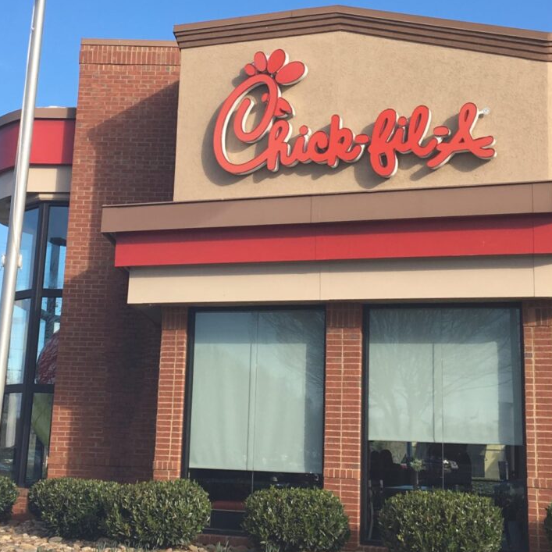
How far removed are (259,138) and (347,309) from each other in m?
3.37

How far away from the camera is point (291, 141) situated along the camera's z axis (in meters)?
14.1

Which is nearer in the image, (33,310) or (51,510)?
(51,510)

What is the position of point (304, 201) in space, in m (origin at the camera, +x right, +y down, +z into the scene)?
(0.46, -1.23, 13.46)

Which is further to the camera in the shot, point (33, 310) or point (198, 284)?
point (33, 310)

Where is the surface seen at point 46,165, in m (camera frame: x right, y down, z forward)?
(-5.11, -2.47, 18.20)

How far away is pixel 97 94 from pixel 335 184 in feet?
22.1

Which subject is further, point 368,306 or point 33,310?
point 33,310

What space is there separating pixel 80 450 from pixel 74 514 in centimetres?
258

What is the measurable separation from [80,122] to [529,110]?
31.2 ft

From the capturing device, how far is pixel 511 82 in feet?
43.7

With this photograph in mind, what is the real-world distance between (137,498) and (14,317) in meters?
7.26

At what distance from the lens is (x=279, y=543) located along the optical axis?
1219cm

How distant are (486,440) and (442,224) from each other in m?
3.43

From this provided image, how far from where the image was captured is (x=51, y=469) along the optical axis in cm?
1622

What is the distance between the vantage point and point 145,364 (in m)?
16.8

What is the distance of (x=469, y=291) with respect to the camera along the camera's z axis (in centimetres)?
1271

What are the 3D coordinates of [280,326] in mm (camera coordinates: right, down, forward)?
(81, 873, 14069)

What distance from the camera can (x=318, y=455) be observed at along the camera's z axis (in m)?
13.4

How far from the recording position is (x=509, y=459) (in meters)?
12.5

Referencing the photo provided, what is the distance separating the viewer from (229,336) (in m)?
14.3
